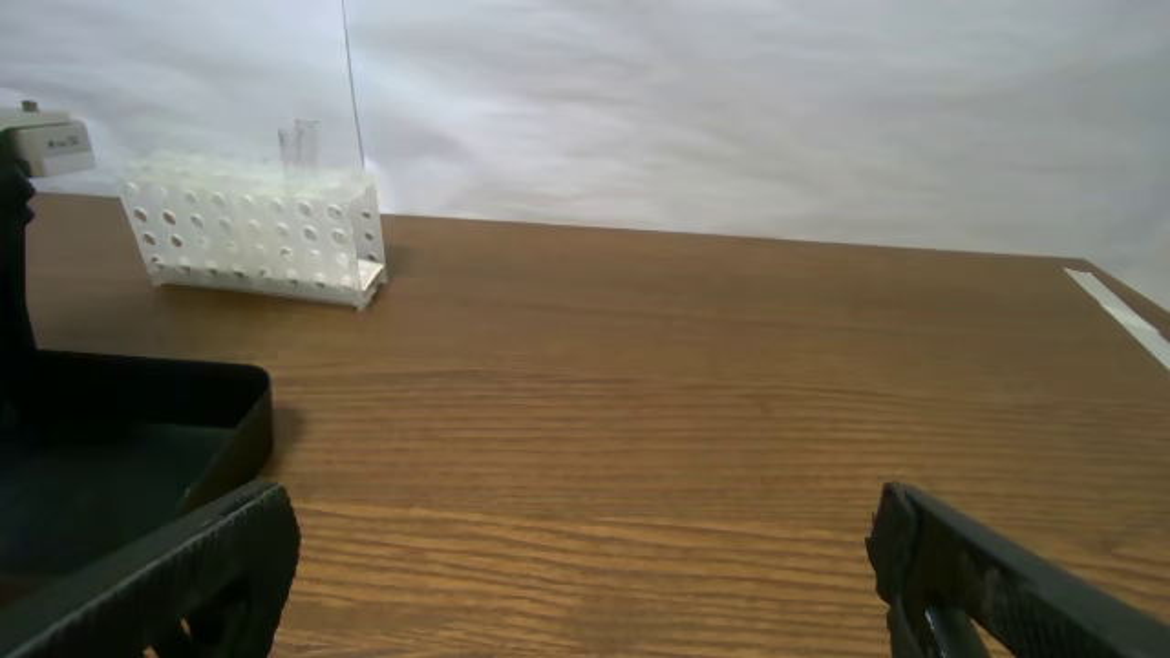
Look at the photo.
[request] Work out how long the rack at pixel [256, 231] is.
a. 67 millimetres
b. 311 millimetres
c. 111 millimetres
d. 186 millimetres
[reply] d
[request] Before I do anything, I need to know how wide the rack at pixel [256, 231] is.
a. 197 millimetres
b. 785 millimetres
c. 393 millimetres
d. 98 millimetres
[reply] d
